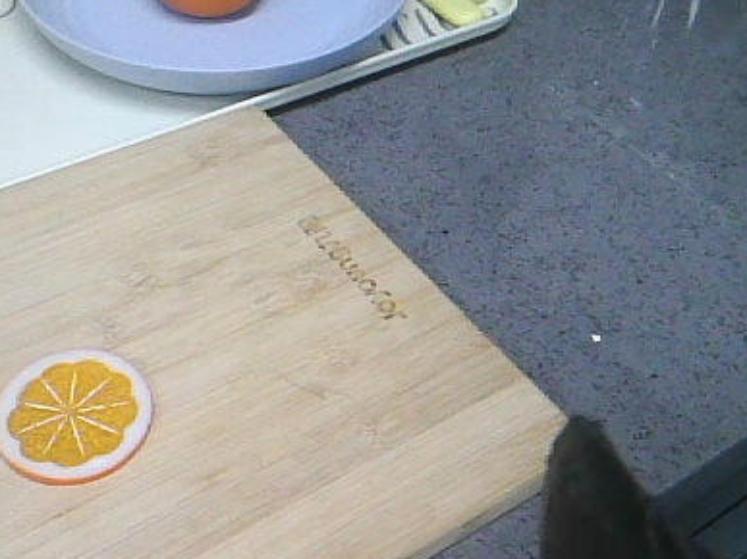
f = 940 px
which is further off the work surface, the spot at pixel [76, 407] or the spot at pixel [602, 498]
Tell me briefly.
It's the spot at pixel [602, 498].
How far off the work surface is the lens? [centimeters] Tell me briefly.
The camera is at 30.0 cm.
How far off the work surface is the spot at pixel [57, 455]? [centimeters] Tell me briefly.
Its height is 1.6 cm.
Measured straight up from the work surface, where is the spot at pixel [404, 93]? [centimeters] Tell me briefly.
Its height is 0.0 cm.
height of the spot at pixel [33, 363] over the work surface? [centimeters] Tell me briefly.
Its height is 1.6 cm.
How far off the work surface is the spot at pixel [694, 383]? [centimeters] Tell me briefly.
Its height is 0.0 cm.
